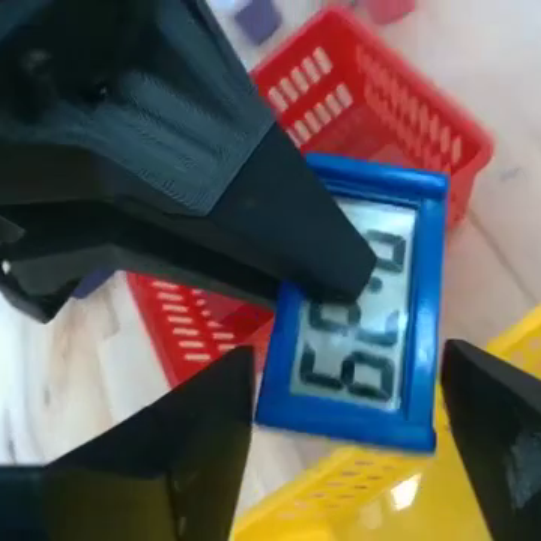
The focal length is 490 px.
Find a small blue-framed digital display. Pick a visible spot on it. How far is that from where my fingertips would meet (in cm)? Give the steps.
Where the fingertips would meet: at (354, 360), depth ≈ 11.0 cm
Small blue-framed digital display: at (361, 314), depth ≈ 10.2 cm
Forward = object depth − fingertip depth = 10.2 − 11.0 = -0.8 cm
Right of the fingertips ≈ 0.1 cm
Down from the fingertips ≈ -1.1 cm
Straight-line distance = √(forward² + right² + down²) = √((-0.8)² + 0.1² + (-1.1)²) = 1.4 cm
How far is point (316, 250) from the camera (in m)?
0.100
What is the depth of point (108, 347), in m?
0.292
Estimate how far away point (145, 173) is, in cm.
8.4
